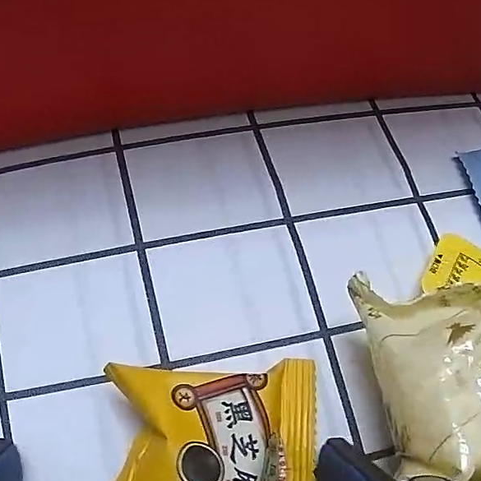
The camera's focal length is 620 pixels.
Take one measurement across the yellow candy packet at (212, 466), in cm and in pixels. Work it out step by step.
Physical size ≈ 4.6 cm
Opposite edges: (125, 463), (313, 470)
Size in pixels = √((313 − 125)² + (470 − 463)²) = 188 px
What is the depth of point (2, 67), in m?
0.16
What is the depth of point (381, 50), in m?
0.18
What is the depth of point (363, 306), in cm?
15.3
